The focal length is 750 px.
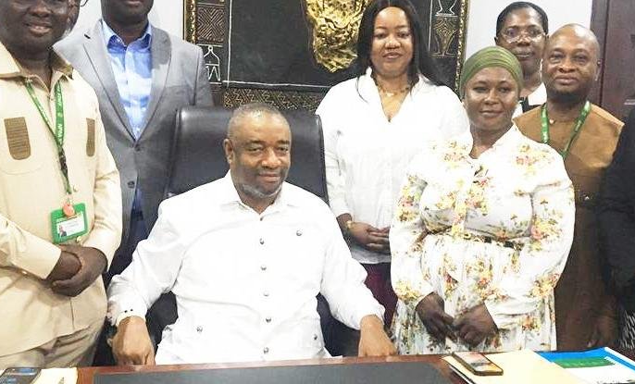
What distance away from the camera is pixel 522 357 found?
65.8 inches

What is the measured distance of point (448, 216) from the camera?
2108mm

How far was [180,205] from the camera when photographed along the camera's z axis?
7.50 feet

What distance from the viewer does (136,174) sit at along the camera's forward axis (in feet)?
8.85

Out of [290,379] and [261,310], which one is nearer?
[290,379]

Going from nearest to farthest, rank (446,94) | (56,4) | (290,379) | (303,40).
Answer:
(290,379), (56,4), (446,94), (303,40)

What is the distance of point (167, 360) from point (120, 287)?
0.27 metres

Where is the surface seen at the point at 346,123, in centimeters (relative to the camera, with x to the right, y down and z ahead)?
(11, -25, 270)

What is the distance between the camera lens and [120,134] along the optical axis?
8.81 ft

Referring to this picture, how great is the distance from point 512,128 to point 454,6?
63.9 inches

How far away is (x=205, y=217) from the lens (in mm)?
2246

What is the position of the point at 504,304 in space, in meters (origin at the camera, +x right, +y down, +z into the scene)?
(0.51, 0.31, 2.05)

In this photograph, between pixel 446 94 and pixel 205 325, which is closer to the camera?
pixel 205 325

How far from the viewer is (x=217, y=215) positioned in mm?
2250

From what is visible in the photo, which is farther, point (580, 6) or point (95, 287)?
point (580, 6)

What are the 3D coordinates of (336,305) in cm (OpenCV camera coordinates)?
(6, 34, 224)

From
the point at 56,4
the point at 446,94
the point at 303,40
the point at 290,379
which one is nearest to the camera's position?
the point at 290,379

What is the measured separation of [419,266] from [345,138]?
26.9 inches

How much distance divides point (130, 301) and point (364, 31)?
4.26ft

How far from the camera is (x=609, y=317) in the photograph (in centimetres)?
251

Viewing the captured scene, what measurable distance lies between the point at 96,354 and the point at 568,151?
1.62 m

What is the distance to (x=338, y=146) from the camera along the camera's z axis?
8.90 feet

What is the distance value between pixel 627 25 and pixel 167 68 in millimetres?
2526
